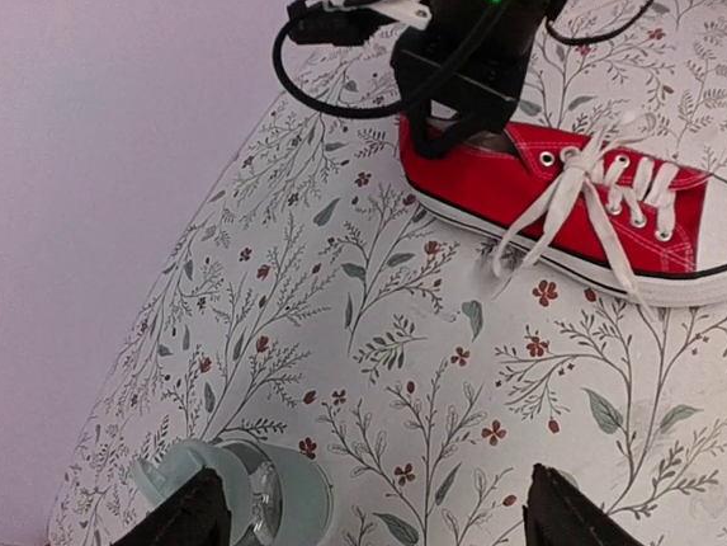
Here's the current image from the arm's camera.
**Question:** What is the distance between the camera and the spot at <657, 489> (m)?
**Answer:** I'd say 0.173 metres.

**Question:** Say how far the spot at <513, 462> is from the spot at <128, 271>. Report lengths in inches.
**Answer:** They're about 18.3 inches apart.

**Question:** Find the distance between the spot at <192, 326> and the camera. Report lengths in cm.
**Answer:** Its depth is about 42.5 centimetres.

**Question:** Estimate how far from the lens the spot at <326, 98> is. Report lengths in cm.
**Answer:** Around 48.7 centimetres.

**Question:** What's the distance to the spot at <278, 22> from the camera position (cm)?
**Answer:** 51.7 centimetres from the camera.

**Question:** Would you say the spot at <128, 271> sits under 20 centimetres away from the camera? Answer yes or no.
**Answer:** no

